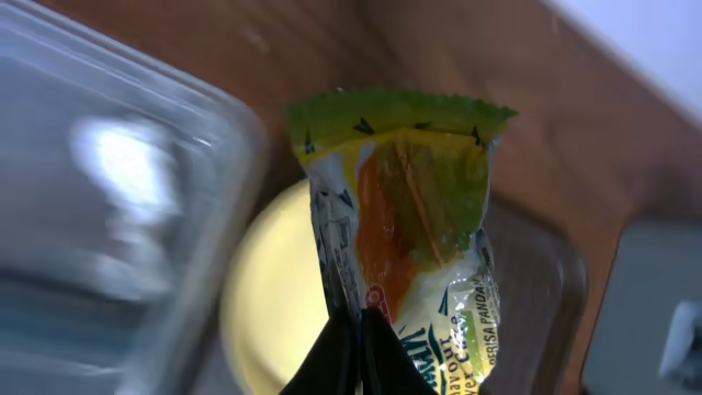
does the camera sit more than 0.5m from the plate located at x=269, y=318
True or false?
false
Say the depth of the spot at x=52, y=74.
19.5cm
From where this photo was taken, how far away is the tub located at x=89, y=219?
20.1cm
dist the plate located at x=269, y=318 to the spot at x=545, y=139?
27.1cm
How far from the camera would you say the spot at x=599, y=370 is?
32.3cm
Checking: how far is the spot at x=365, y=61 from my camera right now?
25.7cm
